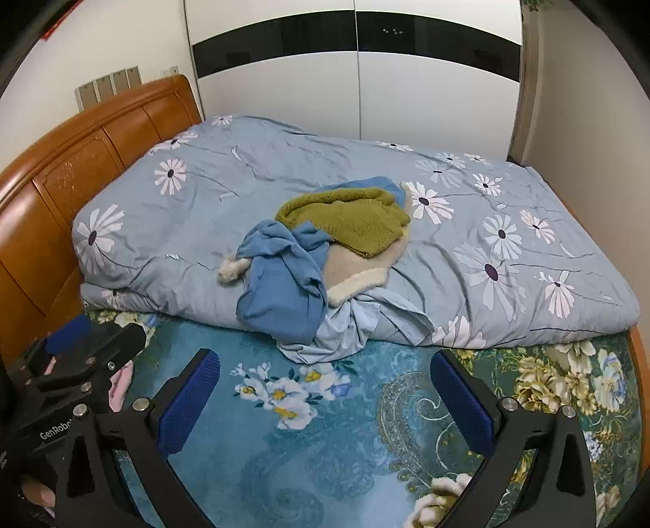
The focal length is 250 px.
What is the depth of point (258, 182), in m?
0.883
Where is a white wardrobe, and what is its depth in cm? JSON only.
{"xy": [366, 89], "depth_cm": 111.6}
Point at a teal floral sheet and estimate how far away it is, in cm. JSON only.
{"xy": [325, 447], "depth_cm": 35.3}
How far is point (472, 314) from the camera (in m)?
0.434
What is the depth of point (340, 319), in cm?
45.5
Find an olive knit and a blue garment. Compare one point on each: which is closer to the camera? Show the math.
Olive knit: at (349, 219), depth ≈ 54.6 cm
Blue garment: at (284, 280), depth ≈ 47.5 cm
Compare the depths: 47.5 < 54.6
Answer: blue garment
